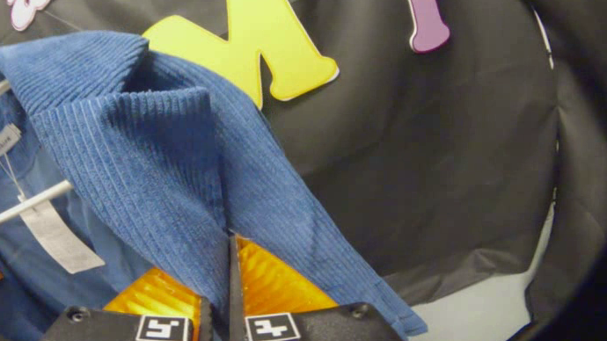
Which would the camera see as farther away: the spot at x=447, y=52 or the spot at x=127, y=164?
The spot at x=447, y=52
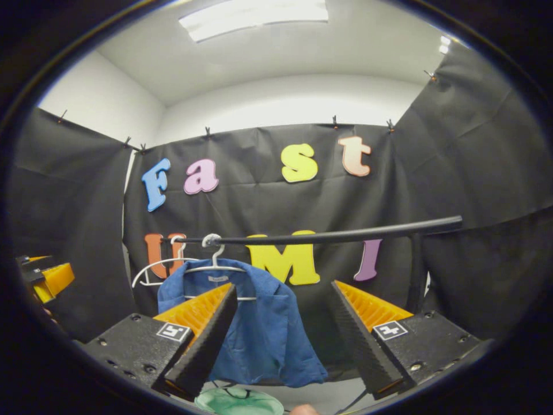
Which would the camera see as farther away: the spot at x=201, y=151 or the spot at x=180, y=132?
The spot at x=180, y=132
